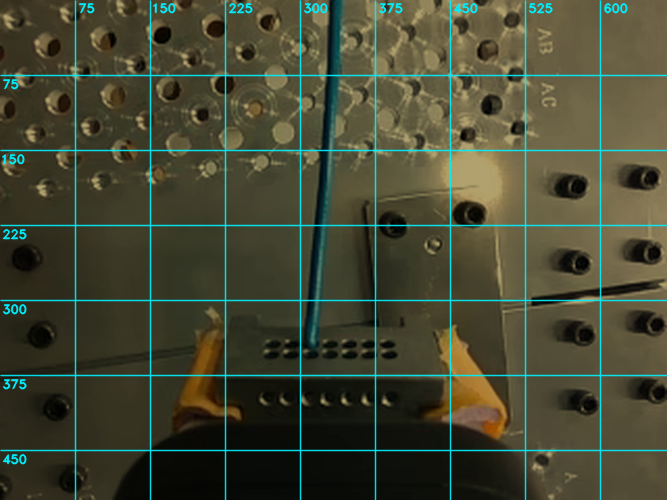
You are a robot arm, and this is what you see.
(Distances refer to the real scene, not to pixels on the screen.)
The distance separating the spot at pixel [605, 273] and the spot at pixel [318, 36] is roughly fifteen centimetres.
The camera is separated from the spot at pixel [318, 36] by twenty-three centimetres.
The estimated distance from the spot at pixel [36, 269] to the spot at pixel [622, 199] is twenty-three centimetres.
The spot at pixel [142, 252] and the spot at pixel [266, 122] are seven centimetres apart.
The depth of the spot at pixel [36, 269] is twenty-four centimetres.
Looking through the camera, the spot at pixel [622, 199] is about twenty-five centimetres away.
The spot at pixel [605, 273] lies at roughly twenty-six centimetres from the camera.
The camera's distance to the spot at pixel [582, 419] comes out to twenty-seven centimetres.
